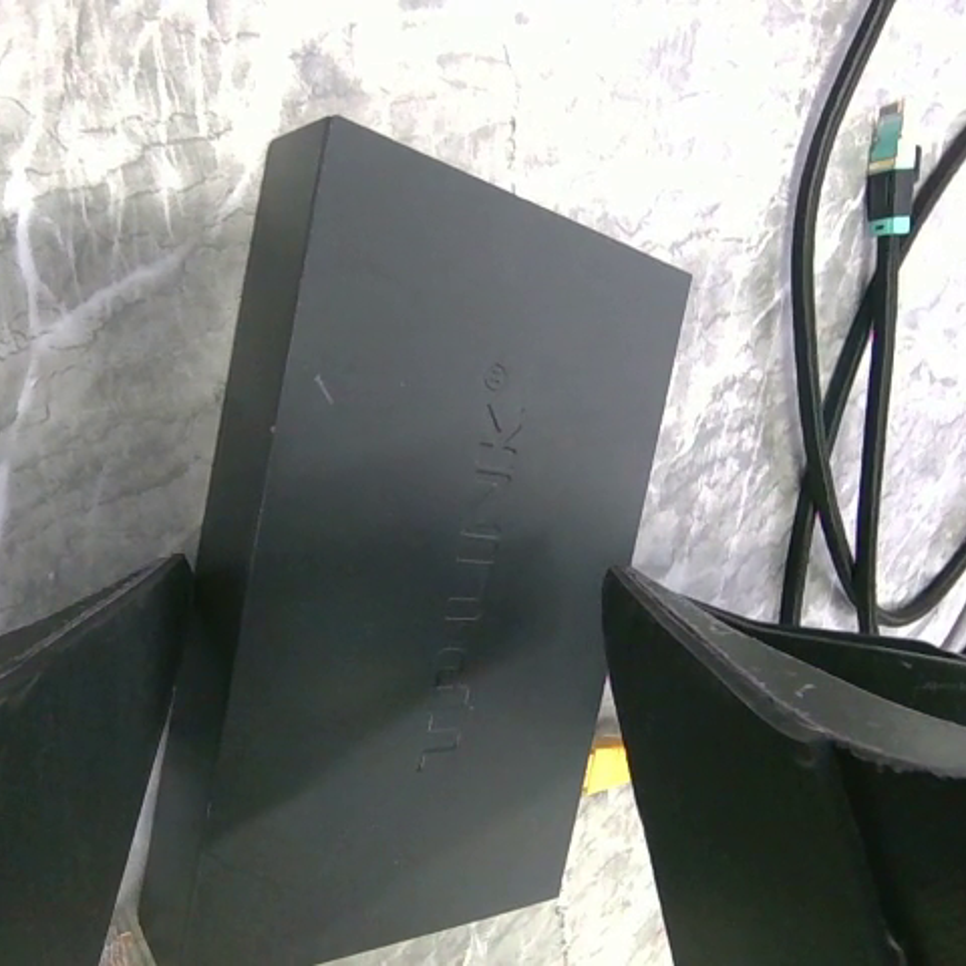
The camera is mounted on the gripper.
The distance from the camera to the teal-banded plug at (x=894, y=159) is 25.8 cm.
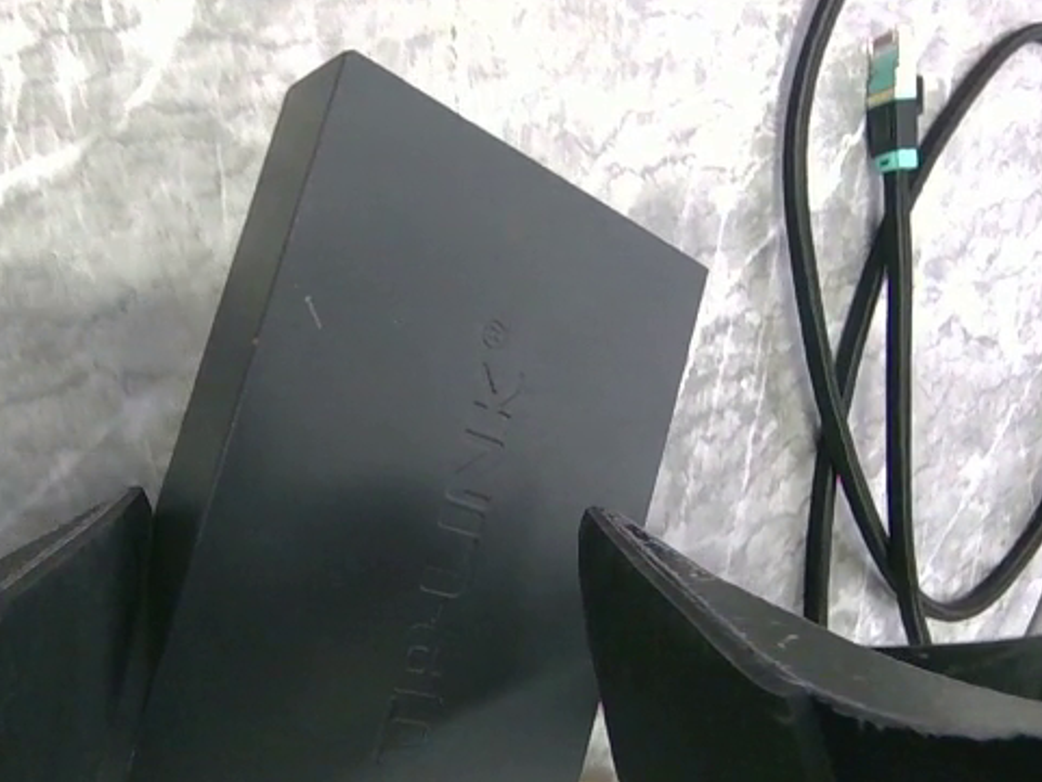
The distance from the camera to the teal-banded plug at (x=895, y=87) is 25.6 cm.
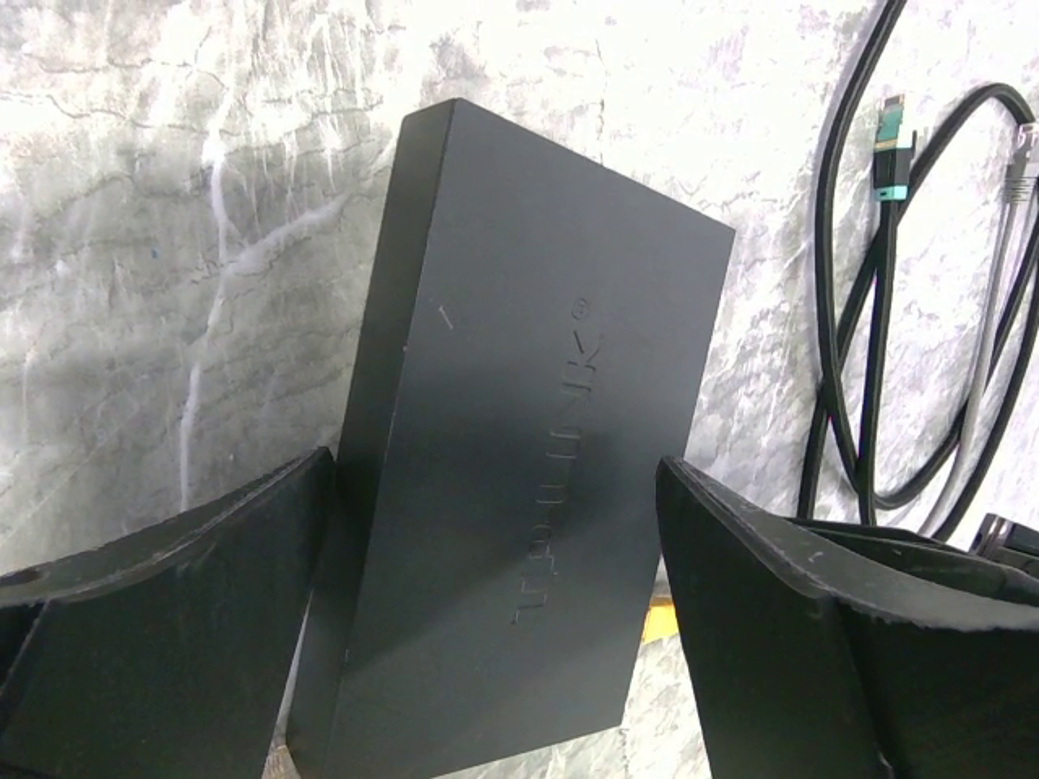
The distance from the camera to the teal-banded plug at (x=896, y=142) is 26.3 cm.
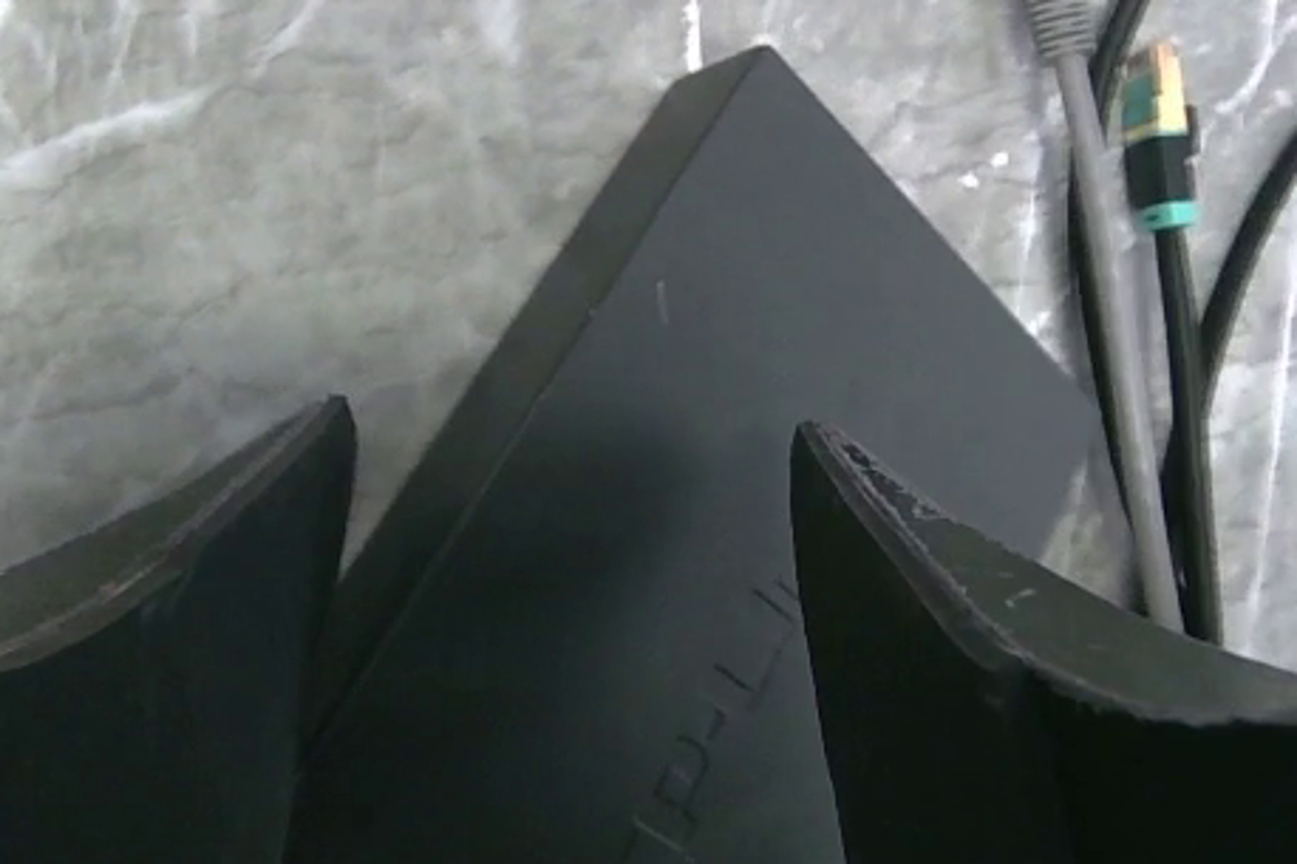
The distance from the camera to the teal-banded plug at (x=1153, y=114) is 24.9 cm.
